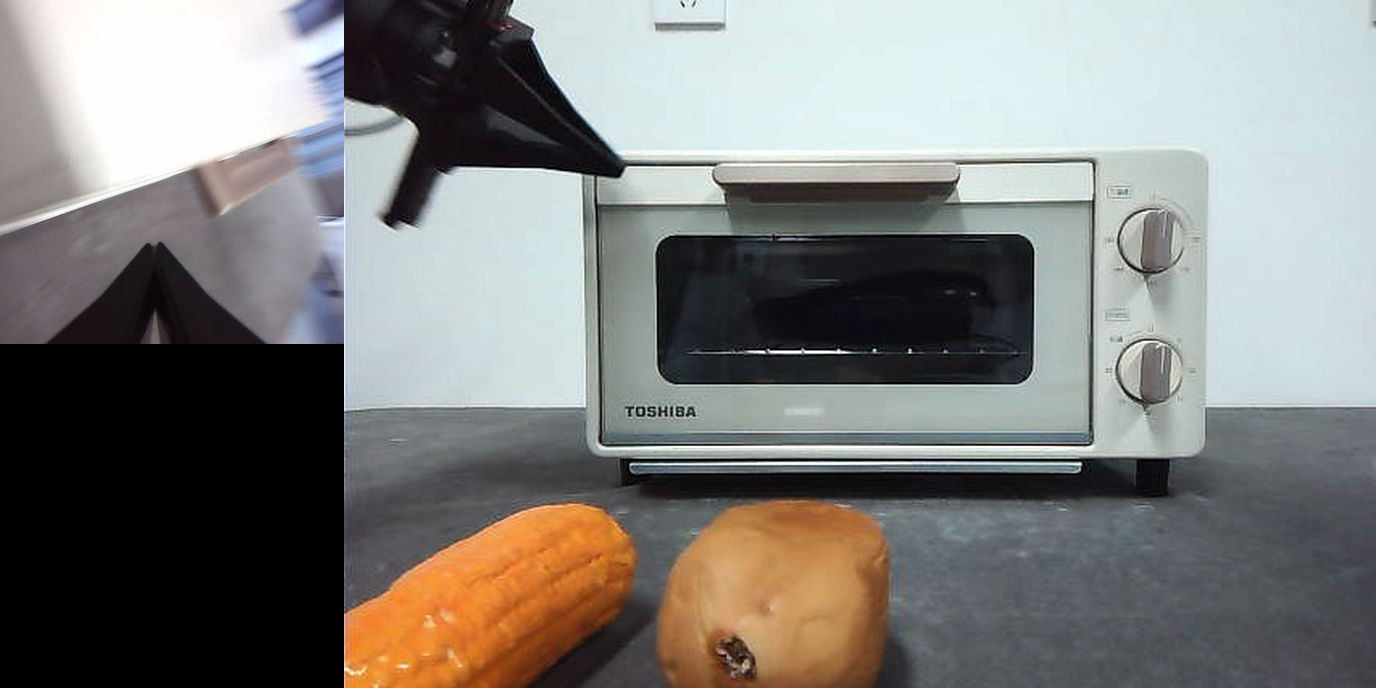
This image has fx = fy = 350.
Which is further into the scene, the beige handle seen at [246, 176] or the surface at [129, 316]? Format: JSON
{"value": "beige handle seen at [246, 176]"}

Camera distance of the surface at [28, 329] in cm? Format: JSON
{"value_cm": 27.0}

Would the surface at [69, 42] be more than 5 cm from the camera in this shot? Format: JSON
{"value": true}

